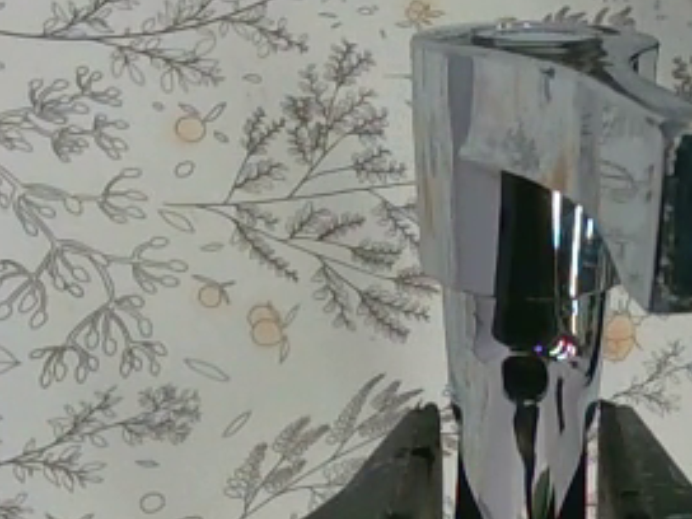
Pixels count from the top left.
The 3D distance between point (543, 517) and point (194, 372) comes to 0.213 m.
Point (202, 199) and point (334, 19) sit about 0.082 m from each other.
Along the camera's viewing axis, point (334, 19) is 0.358 m out.
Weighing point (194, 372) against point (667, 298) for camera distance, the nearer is point (667, 298).
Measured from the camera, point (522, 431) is 0.114 m away.
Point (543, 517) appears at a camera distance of 0.112 m.
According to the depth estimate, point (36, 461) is 0.296 m from the camera.
